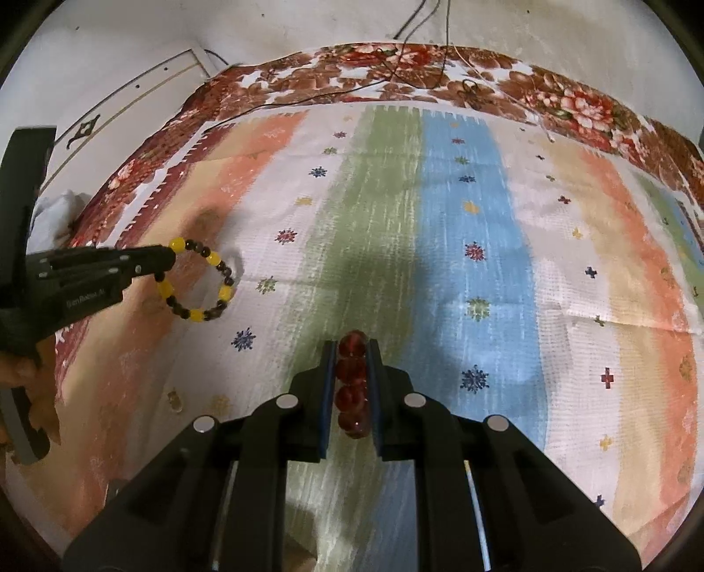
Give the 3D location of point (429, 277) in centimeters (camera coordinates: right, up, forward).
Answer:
(6.7, 0.6, 23.0)

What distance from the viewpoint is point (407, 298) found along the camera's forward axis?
8.77 inches

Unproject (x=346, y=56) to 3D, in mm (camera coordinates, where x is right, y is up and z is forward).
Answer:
(-16, 709, 618)

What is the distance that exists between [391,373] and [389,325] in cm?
11.5

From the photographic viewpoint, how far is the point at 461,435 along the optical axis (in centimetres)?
6.5

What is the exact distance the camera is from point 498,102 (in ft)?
1.474

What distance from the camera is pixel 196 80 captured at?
70.1 centimetres

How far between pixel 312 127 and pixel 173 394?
44.9 cm

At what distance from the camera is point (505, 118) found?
0.404 meters

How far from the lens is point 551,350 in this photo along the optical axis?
17.5 centimetres

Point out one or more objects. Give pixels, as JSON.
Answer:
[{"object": "red bracelet", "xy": [351, 374]}]

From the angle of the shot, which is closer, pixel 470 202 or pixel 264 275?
pixel 264 275

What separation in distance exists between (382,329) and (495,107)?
56.2 centimetres

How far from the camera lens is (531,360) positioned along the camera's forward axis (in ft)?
0.574

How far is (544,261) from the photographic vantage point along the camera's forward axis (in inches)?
8.68

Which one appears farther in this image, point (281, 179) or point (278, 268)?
point (281, 179)

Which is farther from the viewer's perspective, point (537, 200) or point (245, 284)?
point (537, 200)

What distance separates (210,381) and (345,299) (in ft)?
0.451
